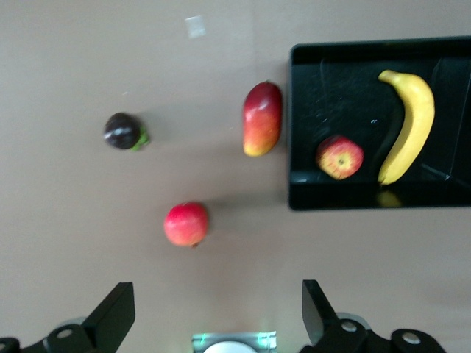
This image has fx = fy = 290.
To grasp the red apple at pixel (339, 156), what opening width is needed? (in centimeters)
Around 7.4 centimeters, I'd say.
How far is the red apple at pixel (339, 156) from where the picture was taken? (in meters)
Looks like 0.453 meters.
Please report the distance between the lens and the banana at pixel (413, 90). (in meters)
Roughly 0.444 meters.
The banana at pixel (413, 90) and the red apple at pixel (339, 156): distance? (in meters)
Looks like 0.154 meters.
